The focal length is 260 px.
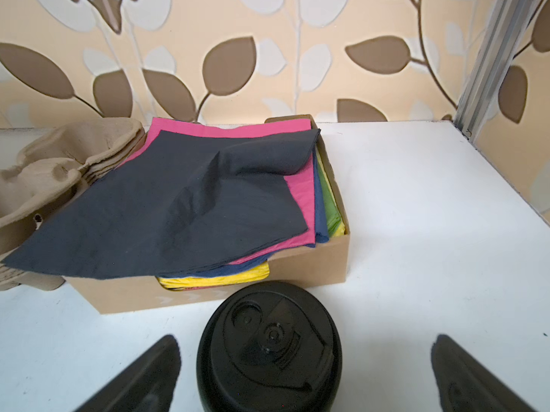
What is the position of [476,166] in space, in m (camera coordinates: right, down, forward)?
(0.276, -0.051, 0.318)

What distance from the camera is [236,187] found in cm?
21.9

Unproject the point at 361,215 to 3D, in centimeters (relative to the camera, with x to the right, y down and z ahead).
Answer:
(9.8, 1.0, 27.5)

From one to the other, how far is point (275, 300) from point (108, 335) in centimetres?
13.7

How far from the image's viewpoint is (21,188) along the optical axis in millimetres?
260

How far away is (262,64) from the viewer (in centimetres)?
43.6

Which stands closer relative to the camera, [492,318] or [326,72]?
[492,318]

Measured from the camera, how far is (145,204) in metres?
0.215

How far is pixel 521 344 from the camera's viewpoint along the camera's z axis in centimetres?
16.5

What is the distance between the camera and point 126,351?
7.95 inches

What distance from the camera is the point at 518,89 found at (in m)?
0.345

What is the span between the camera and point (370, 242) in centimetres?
24.6

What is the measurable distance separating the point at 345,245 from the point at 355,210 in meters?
0.106

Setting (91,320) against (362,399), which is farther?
(91,320)

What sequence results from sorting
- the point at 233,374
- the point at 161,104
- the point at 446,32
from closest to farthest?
the point at 233,374 < the point at 446,32 < the point at 161,104

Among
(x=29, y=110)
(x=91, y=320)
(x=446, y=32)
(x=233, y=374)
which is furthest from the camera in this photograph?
(x=29, y=110)

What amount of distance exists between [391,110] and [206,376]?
0.475 meters

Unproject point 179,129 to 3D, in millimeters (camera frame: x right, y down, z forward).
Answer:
(-116, -89, 333)

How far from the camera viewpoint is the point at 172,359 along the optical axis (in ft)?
0.317

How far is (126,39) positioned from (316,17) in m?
0.305

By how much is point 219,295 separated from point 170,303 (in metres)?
0.040

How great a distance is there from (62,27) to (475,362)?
24.28 inches

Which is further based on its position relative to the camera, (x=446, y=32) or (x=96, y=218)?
(x=446, y=32)
